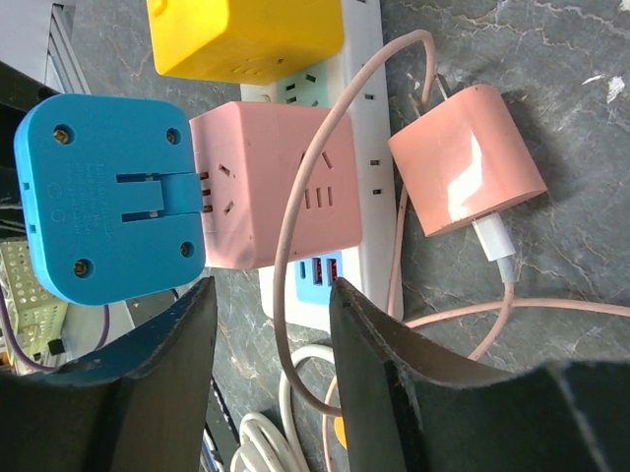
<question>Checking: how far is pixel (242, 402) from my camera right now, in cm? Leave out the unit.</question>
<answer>33.3</answer>
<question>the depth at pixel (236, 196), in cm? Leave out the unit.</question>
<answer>14.6</answer>
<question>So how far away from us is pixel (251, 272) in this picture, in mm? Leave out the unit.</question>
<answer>301</answer>
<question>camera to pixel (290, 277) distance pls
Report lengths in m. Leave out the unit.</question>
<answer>0.225</answer>
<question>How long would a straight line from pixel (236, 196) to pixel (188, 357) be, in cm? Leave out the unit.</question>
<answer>6.8</answer>
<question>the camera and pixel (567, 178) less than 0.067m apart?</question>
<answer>no</answer>
